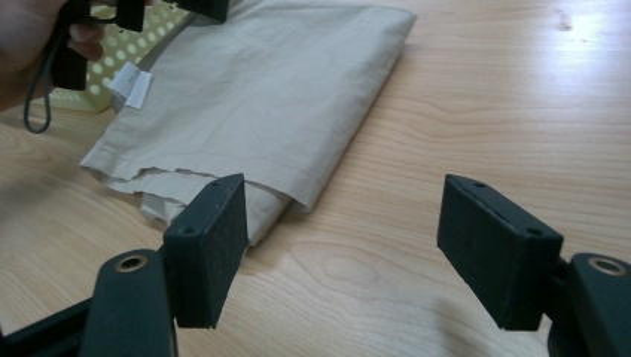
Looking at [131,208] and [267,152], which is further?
[131,208]

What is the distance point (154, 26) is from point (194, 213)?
379mm

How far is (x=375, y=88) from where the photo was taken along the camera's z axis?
0.680 feet

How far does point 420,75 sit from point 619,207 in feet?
0.482

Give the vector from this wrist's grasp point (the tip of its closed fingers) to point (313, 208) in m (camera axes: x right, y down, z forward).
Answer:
(-0.010, 0.010, 0.058)

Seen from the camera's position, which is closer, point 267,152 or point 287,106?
point 267,152

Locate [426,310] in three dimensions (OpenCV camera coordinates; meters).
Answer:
(0.042, 0.049, 0.120)

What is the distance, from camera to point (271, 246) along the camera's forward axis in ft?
0.523

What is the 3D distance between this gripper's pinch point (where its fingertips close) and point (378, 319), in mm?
50

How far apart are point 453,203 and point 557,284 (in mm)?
32

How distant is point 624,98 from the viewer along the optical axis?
0.562 ft

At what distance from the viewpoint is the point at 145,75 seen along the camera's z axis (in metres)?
0.250

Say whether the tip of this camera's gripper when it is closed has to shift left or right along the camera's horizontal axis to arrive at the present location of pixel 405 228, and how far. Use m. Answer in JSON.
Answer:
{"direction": "right", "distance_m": 0.033}

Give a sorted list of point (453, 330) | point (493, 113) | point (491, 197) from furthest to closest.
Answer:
1. point (493, 113)
2. point (453, 330)
3. point (491, 197)

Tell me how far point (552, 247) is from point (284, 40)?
0.255 meters

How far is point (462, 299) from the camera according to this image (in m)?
0.120

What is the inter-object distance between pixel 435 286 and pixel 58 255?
0.695 feet

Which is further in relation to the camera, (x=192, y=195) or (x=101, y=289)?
(x=192, y=195)

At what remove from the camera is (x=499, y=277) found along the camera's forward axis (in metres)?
0.074

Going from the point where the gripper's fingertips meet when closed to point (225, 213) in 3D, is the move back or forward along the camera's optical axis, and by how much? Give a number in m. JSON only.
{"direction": "back", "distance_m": 0.031}

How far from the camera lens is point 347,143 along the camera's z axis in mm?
183

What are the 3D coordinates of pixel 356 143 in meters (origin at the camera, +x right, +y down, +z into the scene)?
(0.026, -0.021, 0.200)

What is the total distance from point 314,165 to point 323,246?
0.133 ft

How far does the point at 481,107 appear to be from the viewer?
0.195 meters

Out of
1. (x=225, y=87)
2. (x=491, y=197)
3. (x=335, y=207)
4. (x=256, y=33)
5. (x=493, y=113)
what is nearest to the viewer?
(x=491, y=197)

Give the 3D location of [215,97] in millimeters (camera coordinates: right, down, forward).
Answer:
(-76, -61, 245)

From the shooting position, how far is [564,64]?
0.205 meters
